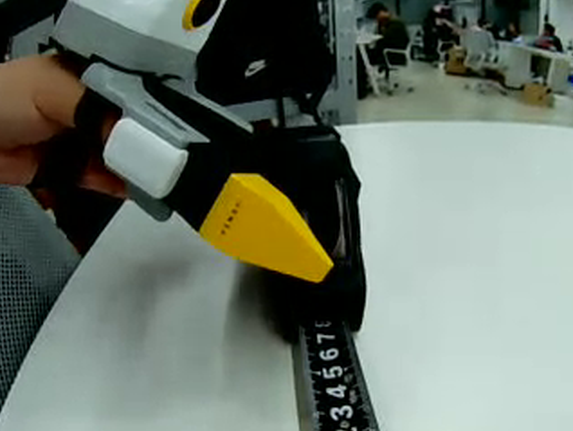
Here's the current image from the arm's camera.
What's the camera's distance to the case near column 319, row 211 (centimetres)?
18.3 cm from the camera.
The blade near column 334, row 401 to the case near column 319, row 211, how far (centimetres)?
Somewhere around 9.0 cm.
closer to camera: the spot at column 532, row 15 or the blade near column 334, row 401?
The blade near column 334, row 401 sits closer.
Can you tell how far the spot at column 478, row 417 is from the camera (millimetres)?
133 mm.
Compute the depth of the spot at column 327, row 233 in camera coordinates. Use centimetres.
17.9 cm.
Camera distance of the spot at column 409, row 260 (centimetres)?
24.2 cm.
